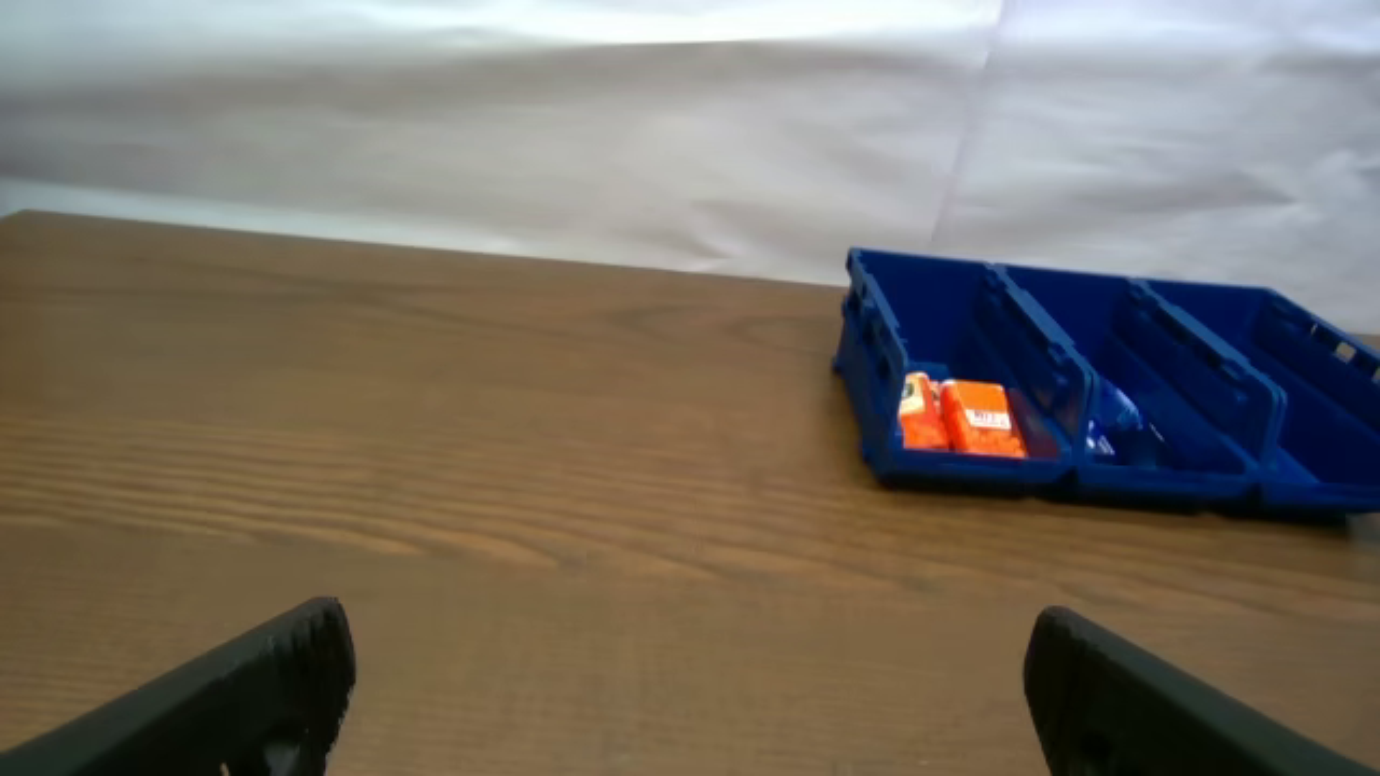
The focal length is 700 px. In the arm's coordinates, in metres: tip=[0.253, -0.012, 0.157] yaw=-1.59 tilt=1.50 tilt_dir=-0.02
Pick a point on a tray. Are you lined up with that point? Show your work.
Tray: pixel (1079, 376)
Spot straight below the gripper: below the image
Gap right in the image ≈ 0.197 m
Gap up in the image ≈ 0.256 m
Image right, in the arm's axes = (cos(yaw), sin(yaw)) = (cos(-1.59), sin(-1.59)) = (-0.019, -1.000)
Image up, in the arm's axes = (-sin(yaw), cos(yaw)) = (1.000, -0.019)
Move = gap right × image right + gap up × image up = 0.197 × (-0.019, -1.000) + 0.256 × (1.000, -0.019) = (0.252, -0.202) m
New position = tip + move = (0.253, -0.012) + (0.252, -0.202) = (0.505, -0.214) m
Length of the move = √(0.252² + (-0.202)²) = 0.323 m
Lined up (within 0.02 m)? 0.323 ≥ 0.02, so no
